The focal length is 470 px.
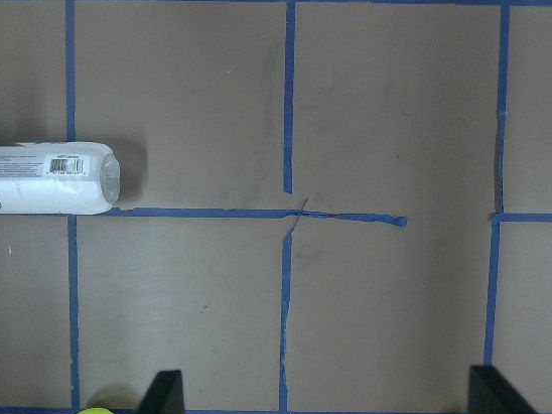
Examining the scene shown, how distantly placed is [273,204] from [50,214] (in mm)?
253

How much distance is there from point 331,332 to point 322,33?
339 millimetres

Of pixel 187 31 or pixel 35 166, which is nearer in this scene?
pixel 35 166

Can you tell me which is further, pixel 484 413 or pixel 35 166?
pixel 35 166

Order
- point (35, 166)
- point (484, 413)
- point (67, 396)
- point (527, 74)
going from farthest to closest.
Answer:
point (67, 396), point (527, 74), point (35, 166), point (484, 413)

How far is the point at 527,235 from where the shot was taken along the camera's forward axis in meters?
0.528

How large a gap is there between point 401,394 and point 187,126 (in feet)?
1.301

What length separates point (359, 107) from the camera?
0.522 meters

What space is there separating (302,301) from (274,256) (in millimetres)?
62

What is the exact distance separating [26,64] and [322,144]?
34.0 centimetres

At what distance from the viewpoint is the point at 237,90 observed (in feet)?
1.715

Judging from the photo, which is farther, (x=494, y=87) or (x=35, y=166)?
(x=494, y=87)

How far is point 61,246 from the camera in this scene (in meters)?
0.540

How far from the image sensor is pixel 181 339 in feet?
1.788

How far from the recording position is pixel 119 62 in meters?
0.523

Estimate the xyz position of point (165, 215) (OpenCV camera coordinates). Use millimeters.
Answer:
(-125, 9, 535)

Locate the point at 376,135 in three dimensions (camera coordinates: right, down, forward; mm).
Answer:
(113, -80, 523)

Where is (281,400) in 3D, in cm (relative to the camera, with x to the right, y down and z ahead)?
(0.7, 22.7, 54.8)

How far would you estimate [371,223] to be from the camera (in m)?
0.531

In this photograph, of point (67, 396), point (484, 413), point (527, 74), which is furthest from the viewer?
point (67, 396)

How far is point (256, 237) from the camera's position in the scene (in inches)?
21.06

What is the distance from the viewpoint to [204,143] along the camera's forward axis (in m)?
0.528

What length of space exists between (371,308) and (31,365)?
401mm
